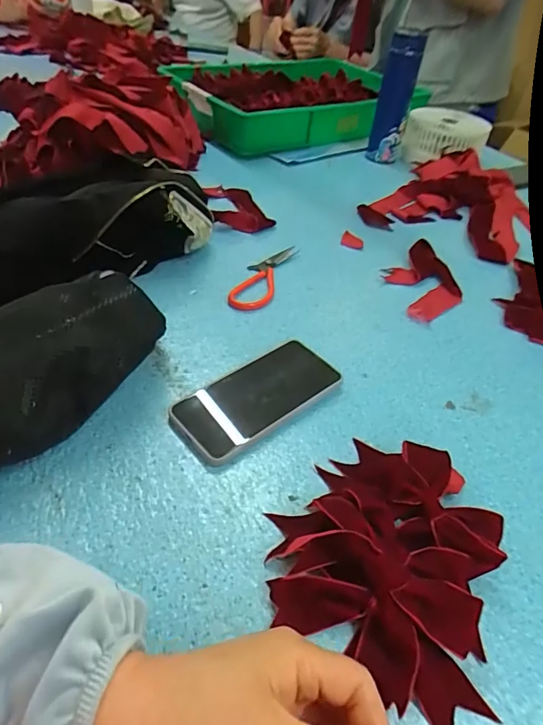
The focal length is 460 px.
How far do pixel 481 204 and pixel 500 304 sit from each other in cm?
27.6

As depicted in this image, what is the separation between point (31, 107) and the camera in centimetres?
72.1

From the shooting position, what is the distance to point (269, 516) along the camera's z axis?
0.364m

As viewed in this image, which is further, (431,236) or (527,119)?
(527,119)

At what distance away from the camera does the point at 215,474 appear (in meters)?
0.389

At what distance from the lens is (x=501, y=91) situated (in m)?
1.130

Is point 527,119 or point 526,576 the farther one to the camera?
point 527,119

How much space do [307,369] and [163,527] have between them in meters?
0.203

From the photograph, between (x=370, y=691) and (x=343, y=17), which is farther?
(x=343, y=17)

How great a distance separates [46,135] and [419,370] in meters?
0.617

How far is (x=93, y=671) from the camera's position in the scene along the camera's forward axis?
0.212 metres

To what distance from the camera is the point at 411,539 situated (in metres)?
0.345

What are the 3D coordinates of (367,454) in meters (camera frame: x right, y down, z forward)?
(0.085, 0.081, 0.410)

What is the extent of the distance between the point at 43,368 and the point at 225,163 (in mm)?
625

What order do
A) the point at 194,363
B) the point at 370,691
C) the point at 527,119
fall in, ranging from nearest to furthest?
1. the point at 370,691
2. the point at 194,363
3. the point at 527,119

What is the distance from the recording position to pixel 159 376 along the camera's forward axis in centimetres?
46.4

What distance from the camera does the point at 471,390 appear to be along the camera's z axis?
485mm

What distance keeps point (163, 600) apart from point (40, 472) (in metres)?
0.149

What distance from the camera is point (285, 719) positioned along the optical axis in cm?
20.2

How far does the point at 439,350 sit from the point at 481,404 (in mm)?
80

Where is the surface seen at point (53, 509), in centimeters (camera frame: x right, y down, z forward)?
(-16.7, 11.2, 35.4)

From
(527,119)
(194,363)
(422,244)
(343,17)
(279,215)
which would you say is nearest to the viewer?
(194,363)

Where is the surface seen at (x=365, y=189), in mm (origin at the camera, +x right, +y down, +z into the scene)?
(167, -307, 825)
